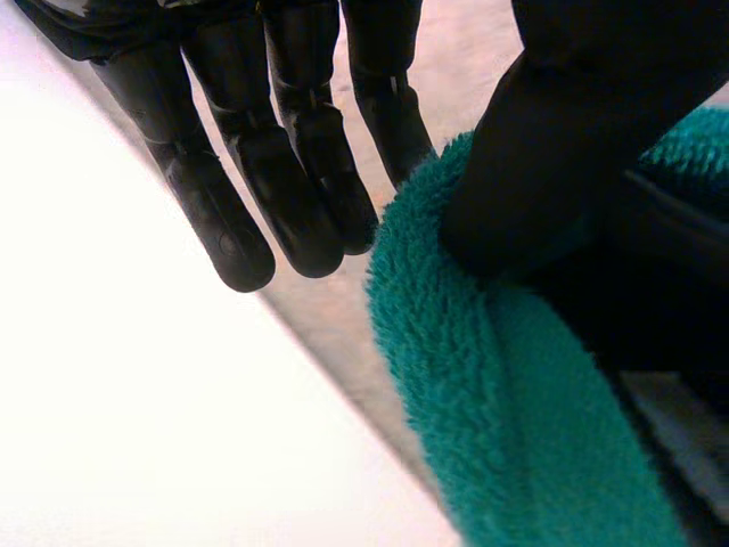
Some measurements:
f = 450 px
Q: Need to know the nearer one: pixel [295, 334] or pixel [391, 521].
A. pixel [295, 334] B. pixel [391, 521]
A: B.
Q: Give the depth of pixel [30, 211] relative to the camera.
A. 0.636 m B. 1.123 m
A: A.
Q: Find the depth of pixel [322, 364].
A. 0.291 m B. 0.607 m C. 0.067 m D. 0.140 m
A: B.
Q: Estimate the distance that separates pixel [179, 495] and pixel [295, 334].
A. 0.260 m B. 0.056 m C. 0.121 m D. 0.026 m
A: A.
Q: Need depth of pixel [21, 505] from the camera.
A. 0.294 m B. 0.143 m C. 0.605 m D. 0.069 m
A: C.
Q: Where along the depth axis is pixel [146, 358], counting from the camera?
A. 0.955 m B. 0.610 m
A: B.
